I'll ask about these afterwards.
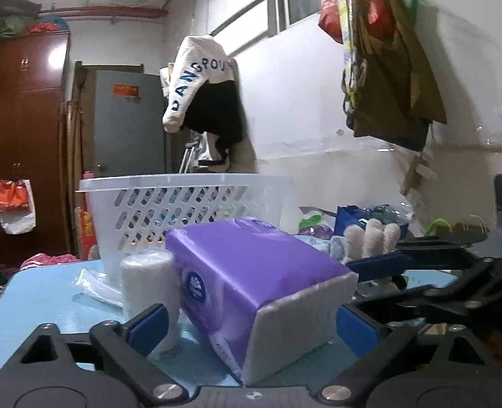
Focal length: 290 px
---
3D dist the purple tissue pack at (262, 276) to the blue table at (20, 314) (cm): 26
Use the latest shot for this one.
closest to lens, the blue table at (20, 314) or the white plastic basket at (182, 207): blue table
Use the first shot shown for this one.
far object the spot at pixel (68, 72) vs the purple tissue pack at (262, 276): spot at pixel (68, 72)
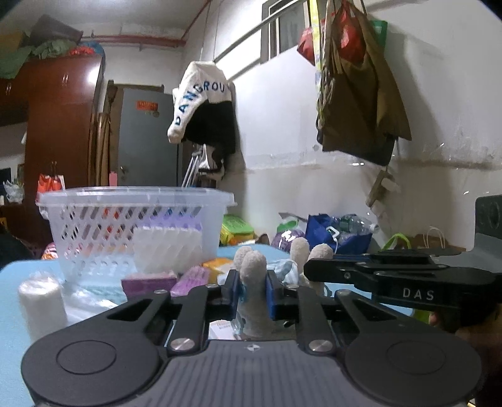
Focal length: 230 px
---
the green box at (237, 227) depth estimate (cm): 136
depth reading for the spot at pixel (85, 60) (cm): 153
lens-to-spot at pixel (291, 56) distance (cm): 100
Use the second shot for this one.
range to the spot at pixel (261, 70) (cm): 121
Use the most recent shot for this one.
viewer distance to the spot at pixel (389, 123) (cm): 52
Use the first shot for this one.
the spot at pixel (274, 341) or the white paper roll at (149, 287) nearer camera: spot at pixel (274, 341)
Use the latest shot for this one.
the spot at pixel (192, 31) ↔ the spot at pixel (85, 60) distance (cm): 141
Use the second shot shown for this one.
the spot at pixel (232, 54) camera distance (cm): 144
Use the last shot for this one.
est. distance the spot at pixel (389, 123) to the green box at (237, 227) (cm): 100
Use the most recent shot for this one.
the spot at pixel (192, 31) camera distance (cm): 219
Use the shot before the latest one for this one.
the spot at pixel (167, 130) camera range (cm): 141
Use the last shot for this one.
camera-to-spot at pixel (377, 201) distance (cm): 71
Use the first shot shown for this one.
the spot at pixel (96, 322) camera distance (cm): 22
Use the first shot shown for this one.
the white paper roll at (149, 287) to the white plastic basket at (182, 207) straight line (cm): 17
